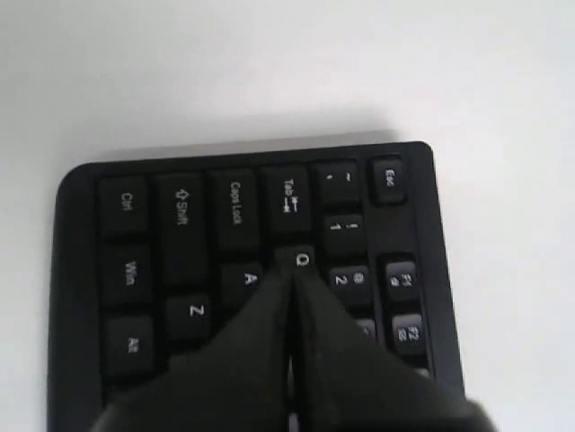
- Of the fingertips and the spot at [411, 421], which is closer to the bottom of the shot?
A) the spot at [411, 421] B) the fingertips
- A
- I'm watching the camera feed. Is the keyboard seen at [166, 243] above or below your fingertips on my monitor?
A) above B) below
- A
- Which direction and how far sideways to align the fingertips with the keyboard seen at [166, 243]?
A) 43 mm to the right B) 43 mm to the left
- B
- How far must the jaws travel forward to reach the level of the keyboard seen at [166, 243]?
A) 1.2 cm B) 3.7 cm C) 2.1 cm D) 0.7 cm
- B
